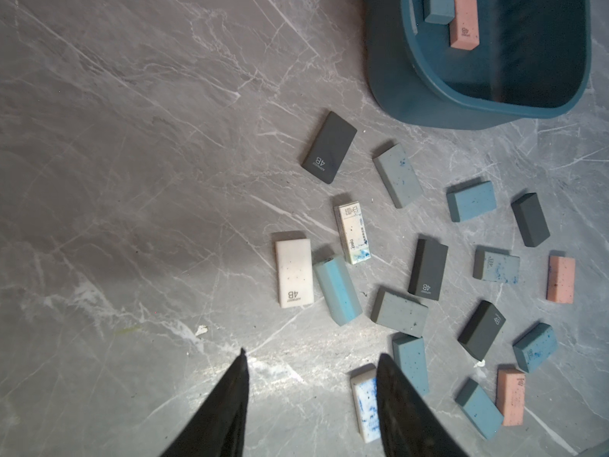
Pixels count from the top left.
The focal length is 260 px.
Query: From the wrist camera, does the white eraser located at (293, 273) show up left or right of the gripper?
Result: Left
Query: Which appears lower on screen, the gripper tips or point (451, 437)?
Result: Point (451, 437)
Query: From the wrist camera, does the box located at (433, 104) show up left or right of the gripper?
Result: Right
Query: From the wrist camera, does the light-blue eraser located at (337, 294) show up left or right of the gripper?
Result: Right
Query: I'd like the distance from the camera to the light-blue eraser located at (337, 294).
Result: ~0.186 m
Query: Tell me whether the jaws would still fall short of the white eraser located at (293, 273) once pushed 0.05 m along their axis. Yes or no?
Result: Yes
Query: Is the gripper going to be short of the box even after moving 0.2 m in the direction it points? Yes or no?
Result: No
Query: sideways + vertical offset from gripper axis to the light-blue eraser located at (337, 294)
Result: 0.016 m to the right, then 0.039 m down
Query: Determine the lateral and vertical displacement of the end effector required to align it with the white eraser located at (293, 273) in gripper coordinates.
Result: 0.015 m to the left, then 0.024 m down
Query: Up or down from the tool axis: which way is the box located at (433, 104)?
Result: Up
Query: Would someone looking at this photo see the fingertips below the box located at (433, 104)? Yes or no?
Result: Yes
